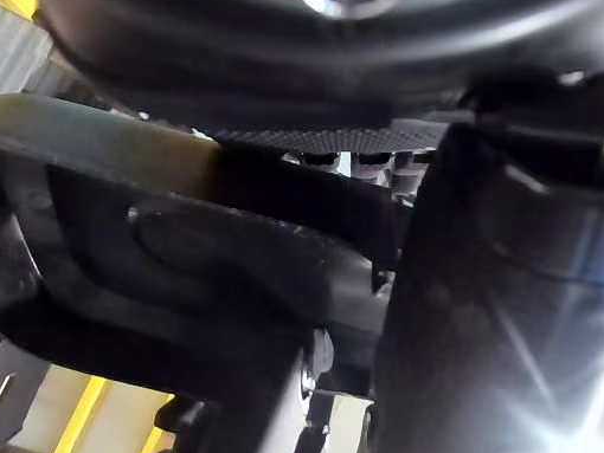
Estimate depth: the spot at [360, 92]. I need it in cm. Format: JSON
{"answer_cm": 5.2}
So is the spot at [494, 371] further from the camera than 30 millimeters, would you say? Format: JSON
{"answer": true}
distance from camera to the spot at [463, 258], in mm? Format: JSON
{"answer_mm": 52}
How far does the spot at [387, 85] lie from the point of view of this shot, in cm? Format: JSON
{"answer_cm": 5.0}
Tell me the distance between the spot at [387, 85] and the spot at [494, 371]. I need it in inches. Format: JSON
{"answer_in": 1.8}
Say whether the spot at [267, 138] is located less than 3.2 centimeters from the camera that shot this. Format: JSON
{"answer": false}
